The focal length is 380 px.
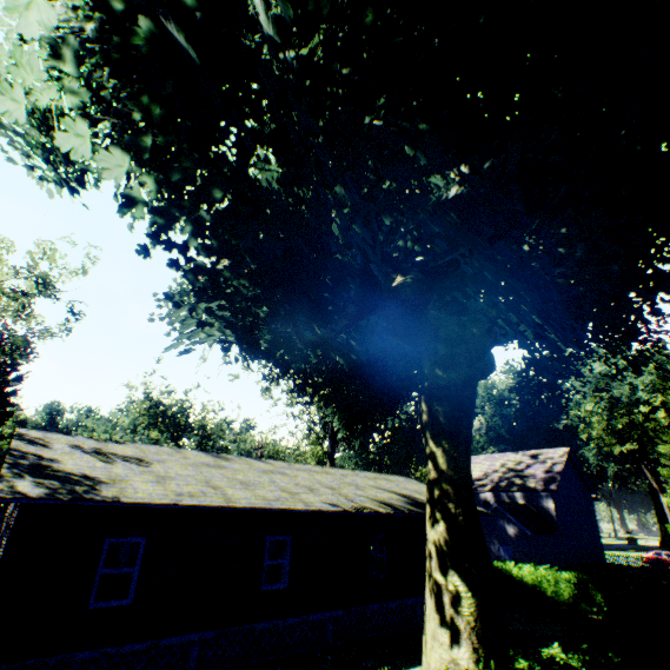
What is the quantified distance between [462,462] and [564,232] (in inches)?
263

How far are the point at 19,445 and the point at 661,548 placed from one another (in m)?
89.1

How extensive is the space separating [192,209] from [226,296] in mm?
1618

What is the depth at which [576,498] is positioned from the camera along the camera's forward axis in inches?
1504

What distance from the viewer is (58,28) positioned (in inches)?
261

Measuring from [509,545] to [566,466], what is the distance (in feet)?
41.5

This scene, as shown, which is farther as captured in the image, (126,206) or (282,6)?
(126,206)

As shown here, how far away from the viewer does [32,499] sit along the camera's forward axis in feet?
28.2

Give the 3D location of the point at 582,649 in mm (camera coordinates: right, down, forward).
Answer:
(5645, 7172, 8523)

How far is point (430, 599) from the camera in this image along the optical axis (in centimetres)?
964

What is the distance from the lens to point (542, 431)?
7741cm

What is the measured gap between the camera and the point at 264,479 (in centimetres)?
1528

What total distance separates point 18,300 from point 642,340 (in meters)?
33.8

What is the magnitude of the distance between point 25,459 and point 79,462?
4.48 ft

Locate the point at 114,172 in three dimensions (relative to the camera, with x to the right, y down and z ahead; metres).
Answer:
(-3.44, -2.54, 5.91)

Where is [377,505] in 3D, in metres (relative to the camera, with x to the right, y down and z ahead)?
(1.78, 7.17, 15.78)

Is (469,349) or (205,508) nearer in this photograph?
(205,508)

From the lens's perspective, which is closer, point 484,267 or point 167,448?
point 484,267

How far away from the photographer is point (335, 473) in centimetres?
2032

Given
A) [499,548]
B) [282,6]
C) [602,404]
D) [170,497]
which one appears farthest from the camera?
[602,404]

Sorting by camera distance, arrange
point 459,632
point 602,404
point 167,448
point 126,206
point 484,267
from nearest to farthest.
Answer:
point 126,206
point 484,267
point 459,632
point 167,448
point 602,404

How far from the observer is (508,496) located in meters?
37.7

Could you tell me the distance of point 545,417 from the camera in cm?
7798
